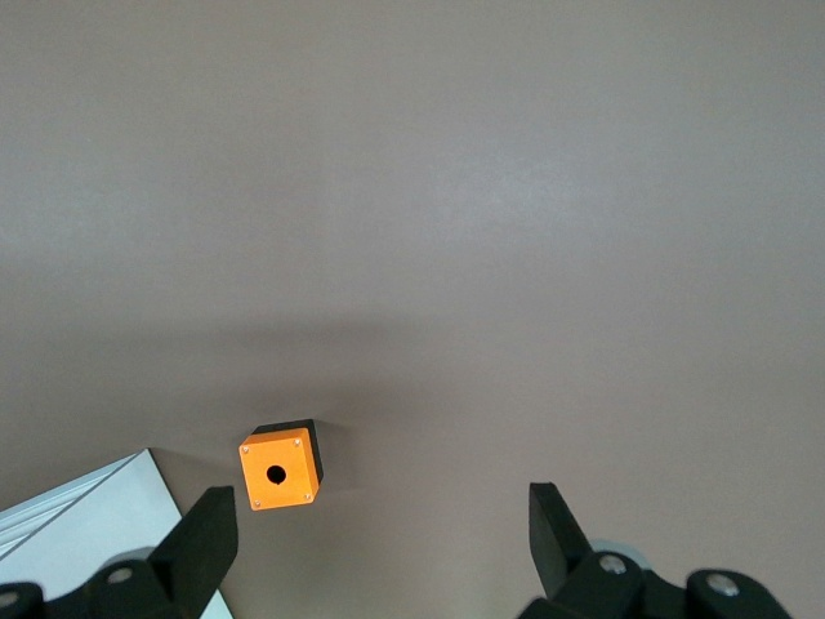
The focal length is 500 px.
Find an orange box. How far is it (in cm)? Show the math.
Position in the image: (279, 454)
Endpoints: (243, 472), (318, 459)
Span in pixels = sqrt((318 - 243)^2 + (472 - 459)^2) = 76 px
True span: about 8.3 cm
Depth = focal length * true span / span in pixels = 500 * 8.3 / 76 = 54.6 cm
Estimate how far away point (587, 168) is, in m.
0.56
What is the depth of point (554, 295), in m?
0.58
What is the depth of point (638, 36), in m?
0.55
